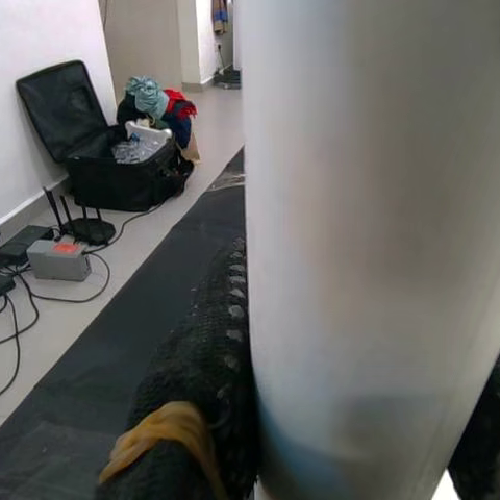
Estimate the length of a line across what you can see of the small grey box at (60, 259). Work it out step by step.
Real span ~ 16.4 cm
Edges: (28, 259), (88, 259)
Span in the image = 88 - 28 = 60 px
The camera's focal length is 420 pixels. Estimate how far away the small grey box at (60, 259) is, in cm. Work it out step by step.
Depth = focal length * real span / span in the image = 420 * 16.4 / 60 = 114.8 cm
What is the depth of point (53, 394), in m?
0.231
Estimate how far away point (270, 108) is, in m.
0.052
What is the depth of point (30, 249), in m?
1.188
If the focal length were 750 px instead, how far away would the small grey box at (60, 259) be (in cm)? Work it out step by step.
Depth = focal length * real span / span in the image = 750 * 16.4 / 60 = 205.0 cm
